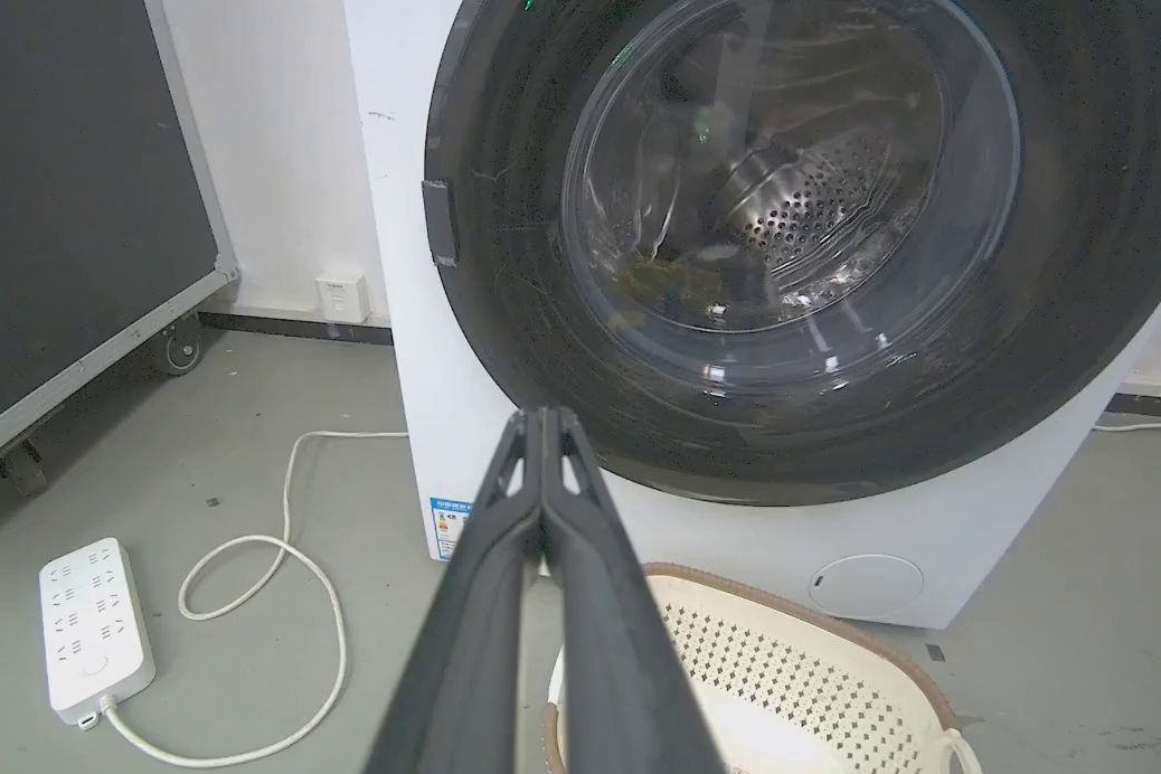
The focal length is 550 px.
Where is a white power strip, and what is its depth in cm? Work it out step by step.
Location: (93, 628)
Endpoints: (46, 646), (142, 622)
Span in the image = √((142 − 46)² + (646 − 622)²) = 99 px
Physical span ≈ 10.8 cm
Distance from the camera = focal length × physical span / span in the image = 550 × 10.8 / 99 = 60.0 cm
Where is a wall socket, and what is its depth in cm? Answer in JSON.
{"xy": [342, 289], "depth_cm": 113.3}
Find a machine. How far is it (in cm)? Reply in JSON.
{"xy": [804, 233], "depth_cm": 43.0}
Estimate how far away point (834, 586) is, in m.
0.594
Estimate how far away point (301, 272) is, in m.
1.156
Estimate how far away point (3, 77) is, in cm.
65.1
